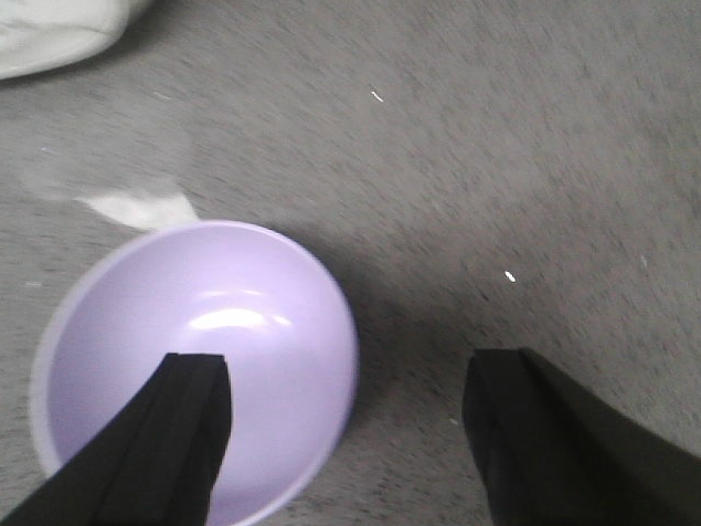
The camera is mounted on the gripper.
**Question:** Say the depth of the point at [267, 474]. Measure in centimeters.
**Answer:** 23.5

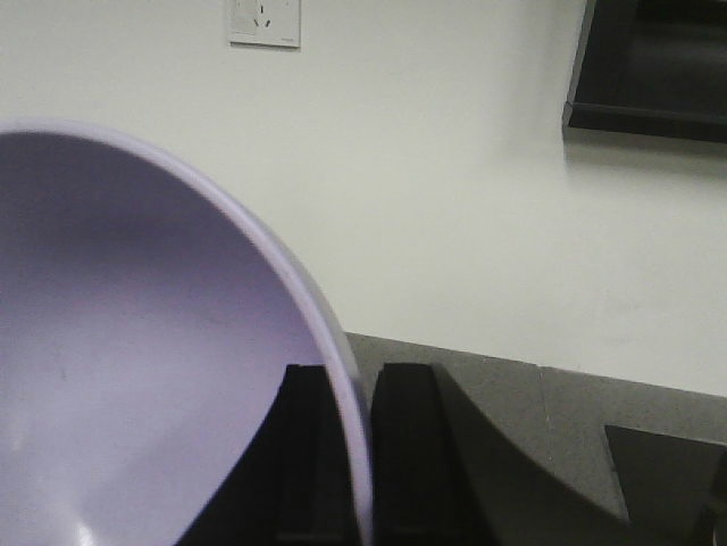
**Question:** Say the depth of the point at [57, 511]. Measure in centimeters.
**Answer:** 16.1

